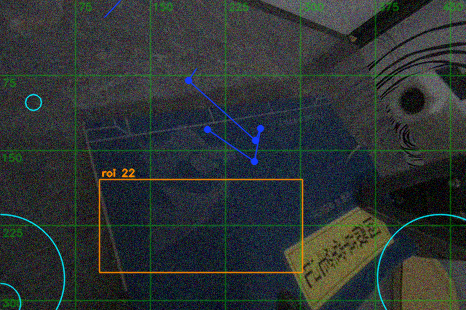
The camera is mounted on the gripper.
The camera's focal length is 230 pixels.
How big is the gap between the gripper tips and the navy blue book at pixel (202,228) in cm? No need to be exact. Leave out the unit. 3
